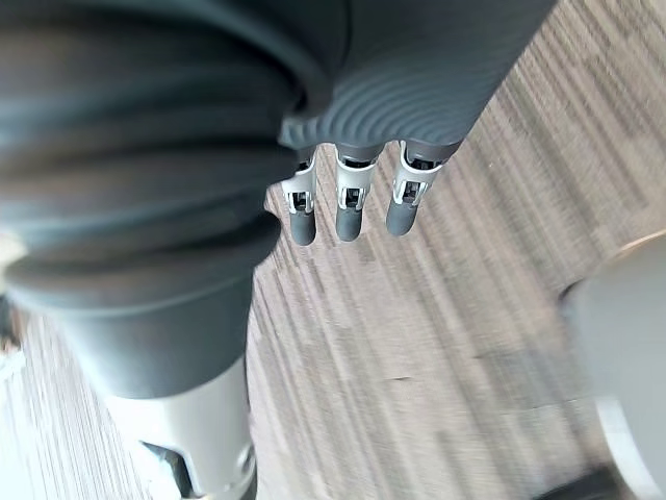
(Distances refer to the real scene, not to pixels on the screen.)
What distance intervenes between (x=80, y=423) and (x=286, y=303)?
1.117 m

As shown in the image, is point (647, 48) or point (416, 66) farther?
point (647, 48)

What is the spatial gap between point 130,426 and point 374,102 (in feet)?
0.287

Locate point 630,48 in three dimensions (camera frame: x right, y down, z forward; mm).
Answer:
(472, -331, 466)

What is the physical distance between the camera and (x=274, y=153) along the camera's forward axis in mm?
60

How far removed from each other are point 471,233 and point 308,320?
39.4 centimetres

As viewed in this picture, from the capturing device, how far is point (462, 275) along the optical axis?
57.2cm

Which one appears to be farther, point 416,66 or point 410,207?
point 410,207

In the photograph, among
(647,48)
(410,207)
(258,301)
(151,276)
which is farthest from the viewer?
(258,301)

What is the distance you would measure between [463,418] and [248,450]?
60.6 centimetres

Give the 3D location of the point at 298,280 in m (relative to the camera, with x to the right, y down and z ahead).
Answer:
(-0.063, 0.044, 0.748)

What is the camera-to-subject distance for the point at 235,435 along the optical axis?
7.3 cm

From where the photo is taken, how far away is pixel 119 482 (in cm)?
109.6

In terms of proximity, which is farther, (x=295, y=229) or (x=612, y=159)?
(x=612, y=159)

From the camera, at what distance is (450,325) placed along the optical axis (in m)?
0.582

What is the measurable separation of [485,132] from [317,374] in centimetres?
59.9

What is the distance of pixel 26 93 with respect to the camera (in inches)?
1.52

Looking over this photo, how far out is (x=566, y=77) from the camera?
506mm

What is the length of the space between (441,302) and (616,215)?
0.294 meters

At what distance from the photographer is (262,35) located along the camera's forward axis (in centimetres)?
4.5

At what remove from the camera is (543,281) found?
1.691 ft

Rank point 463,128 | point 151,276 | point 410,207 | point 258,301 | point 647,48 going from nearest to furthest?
point 151,276, point 463,128, point 410,207, point 647,48, point 258,301

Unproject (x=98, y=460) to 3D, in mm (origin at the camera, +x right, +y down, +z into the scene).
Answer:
(-847, 743, 1161)
